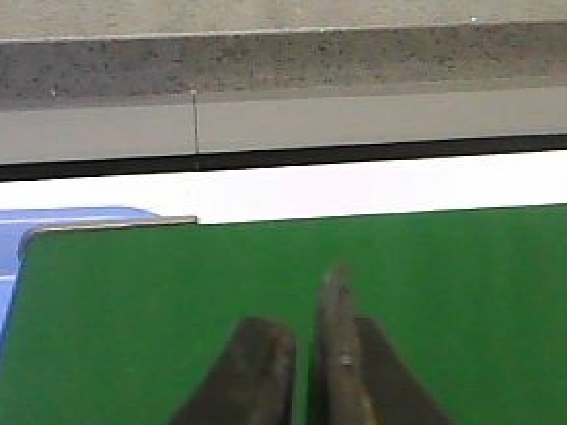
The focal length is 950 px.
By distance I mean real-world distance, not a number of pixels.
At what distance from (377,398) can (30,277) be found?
33.2cm

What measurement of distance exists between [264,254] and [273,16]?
0.23m

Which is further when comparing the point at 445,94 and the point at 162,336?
the point at 445,94

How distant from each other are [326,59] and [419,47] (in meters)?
0.06

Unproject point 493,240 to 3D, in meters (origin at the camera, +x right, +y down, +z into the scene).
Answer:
(0.094, 0.013, 0.424)

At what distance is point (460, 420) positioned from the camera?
0.33 m

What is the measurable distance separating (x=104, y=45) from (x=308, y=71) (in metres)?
0.13

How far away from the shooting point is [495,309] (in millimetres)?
383

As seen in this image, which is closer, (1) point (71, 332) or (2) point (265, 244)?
(1) point (71, 332)

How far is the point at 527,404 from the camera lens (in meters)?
0.34

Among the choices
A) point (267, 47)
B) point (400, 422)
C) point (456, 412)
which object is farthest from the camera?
point (267, 47)

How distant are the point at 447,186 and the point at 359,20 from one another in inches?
4.68

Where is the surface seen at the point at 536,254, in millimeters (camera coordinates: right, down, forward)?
(110, 18, 415)

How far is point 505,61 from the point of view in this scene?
0.60 meters

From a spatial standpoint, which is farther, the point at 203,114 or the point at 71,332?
the point at 203,114

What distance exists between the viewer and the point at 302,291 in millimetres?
397

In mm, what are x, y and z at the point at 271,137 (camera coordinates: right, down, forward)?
(-8, -49, 619)

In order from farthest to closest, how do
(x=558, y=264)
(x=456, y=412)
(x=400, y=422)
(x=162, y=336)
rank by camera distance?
(x=558, y=264) > (x=162, y=336) > (x=456, y=412) > (x=400, y=422)

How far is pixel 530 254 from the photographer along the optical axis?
16.33 inches

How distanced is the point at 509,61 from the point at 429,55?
0.170 feet

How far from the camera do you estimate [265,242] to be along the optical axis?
0.43 m

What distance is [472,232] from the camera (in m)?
0.43

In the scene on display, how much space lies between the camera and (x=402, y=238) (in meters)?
0.43
